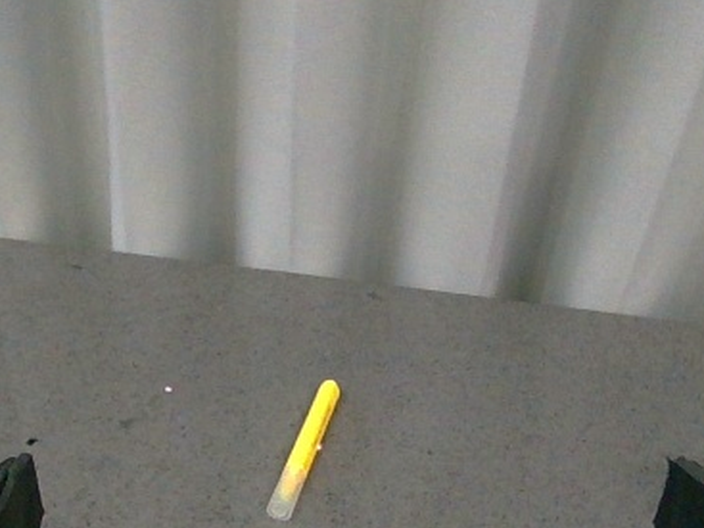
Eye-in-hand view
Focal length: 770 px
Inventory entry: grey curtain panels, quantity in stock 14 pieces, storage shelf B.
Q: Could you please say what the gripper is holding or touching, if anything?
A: The gripper isn't holding anything, as its jaws are wide apart and empty.
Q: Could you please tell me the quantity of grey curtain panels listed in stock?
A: 14 pieces
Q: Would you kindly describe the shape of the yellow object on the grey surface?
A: It is a long, thin stick with a rounded end.
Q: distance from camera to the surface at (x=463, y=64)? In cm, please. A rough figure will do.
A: Around 62 centimeters
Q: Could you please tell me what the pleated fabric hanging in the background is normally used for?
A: Covering windows or dividing spaces
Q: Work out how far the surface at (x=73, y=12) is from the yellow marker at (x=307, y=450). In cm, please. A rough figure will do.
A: Around 42 centimeters
